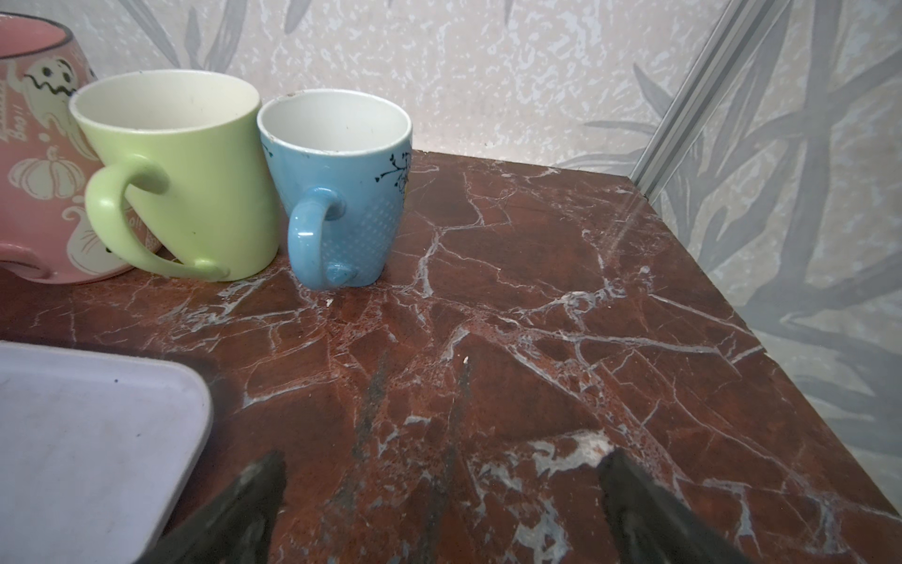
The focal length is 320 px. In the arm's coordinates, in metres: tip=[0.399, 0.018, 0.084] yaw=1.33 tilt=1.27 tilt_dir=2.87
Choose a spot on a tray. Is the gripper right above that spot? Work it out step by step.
Tray: at (104, 419)
Spot straight below the gripper: (415, 526)
Offset right in the image ≈ -0.153 m
Offset up in the image ≈ 0.037 m
Image right, in the arm's axes = (cos(yaw), sin(yaw)) = (cos(1.33), sin(1.33)) = (0.238, 0.971)
Image up, in the arm's axes = (-sin(yaw), cos(yaw)) = (-0.971, 0.238)
Move = offset right × image right + offset up × image up = -0.153 × (0.238, 0.971) + 0.037 × (-0.971, 0.238) = (-0.072, -0.140) m
Goal = tip + move = (0.399, 0.018) + (-0.072, -0.140) = (0.327, -0.122) m
Length of the move = √((-0.072)² + (-0.140)²) = 0.157 m
Lined up (within 0.02 m)? 0.157 ≥ 0.02, so no
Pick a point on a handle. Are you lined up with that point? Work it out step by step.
Handle: at (321, 206)
Spot straight below the gripper: (415, 526)
Offset right in the image ≈ -0.054 m
Offset up in the image ≈ 0.095 m
Image right, in the arm's axes = (cos(yaw), sin(yaw)) = (cos(1.33), sin(1.33)) = (0.238, 0.971)
Image up, in the arm's axes = (-sin(yaw), cos(yaw)) = (-0.971, 0.238)
Move = offset right × image right + offset up × image up = -0.054 × (0.238, 0.971) + 0.095 × (-0.971, 0.238) = (-0.105, -0.030) m
Goal = tip + move = (0.399, 0.018) + (-0.105, -0.030) = (0.294, -0.012) m
Length of the move = √((-0.105)² + (-0.030)²) = 0.109 m
Lined up (within 0.02 m)? 0.109 ≥ 0.02, so no
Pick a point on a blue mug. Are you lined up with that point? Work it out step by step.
Blue mug: at (333, 136)
Spot straight below the gripper: (415, 526)
Offset right in the image ≈ -0.069 m
Offset up in the image ≈ 0.182 m
Image right, in the arm's axes = (cos(yaw), sin(yaw)) = (cos(1.33), sin(1.33)) = (0.238, 0.971)
Image up, in the arm's axes = (-sin(yaw), cos(yaw)) = (-0.971, 0.238)
Move = offset right × image right + offset up × image up = -0.069 × (0.238, 0.971) + 0.182 × (-0.971, 0.238) = (-0.193, -0.024) m
Goal = tip + move = (0.399, 0.018) + (-0.193, -0.024) = (0.206, -0.006) m
Length of the move = √((-0.193)² + (-0.024)²) = 0.194 m
Lined up (within 0.02 m)? 0.194 ≥ 0.02, so no
